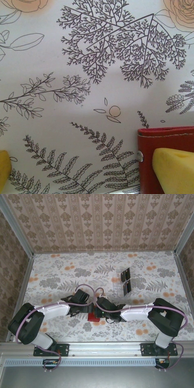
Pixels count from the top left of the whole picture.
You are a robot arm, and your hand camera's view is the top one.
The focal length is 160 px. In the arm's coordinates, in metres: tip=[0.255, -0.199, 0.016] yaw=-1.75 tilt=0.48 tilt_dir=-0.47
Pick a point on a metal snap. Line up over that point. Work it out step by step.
Metal snap: at (140, 153)
Where the gripper would land: (85, 151)
Offset right in the image ≈ 0.034 m
Offset up in the image ≈ -0.002 m
Image right, in the arm's axes = (cos(yaw), sin(yaw)) = (cos(-1.75), sin(-1.75)) = (-0.178, -0.984)
Image up, in the arm's axes = (-sin(yaw), cos(yaw)) = (0.984, -0.178)
Move = offset right · image right + offset up · image up = 0.034 · (-0.178, -0.984) + (-0.002) · (0.984, -0.178) = (-0.008, -0.033) m
Goal = tip + move = (0.255, -0.199) + (-0.008, -0.033) = (0.247, -0.232) m
Distance to move = √((-0.008)² + (-0.033)²) = 0.034 m
Lined up before the move (within 0.02 m)? 0.034 ≥ 0.02, so no
